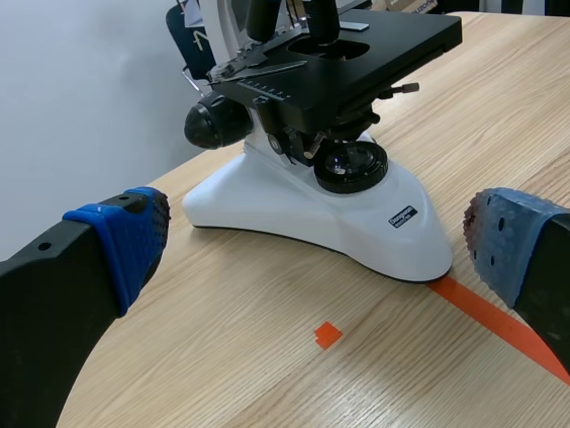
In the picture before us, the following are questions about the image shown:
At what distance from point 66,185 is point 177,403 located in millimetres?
1131

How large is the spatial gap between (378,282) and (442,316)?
0.060 m

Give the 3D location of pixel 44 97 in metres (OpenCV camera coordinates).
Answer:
(-0.693, -0.336, 1.133)

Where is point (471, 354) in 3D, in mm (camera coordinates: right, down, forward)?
(132, 100, 280)

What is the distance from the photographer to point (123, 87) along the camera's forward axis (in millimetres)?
1295

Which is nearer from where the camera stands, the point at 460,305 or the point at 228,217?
the point at 460,305

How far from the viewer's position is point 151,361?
13.86 inches

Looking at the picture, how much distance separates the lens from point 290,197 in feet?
1.232

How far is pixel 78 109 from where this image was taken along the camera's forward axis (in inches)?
47.52

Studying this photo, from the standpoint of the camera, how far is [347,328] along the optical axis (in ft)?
1.060

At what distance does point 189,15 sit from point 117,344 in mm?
1121

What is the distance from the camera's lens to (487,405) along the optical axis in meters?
0.254

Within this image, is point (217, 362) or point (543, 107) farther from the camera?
point (543, 107)

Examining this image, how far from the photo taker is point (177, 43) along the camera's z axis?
49.62 inches

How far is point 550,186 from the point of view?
37.4cm

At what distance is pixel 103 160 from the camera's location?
1.309m

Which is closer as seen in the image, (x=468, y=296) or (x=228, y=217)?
(x=468, y=296)

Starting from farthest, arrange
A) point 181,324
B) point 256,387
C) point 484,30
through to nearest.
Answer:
point 484,30
point 181,324
point 256,387

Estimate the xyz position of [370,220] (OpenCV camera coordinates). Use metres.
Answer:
(0.070, 0.005, 0.327)

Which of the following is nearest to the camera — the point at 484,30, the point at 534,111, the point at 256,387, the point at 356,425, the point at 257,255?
the point at 356,425

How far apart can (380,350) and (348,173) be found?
5.66 inches

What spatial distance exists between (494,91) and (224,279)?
428mm

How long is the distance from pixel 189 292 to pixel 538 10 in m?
1.753
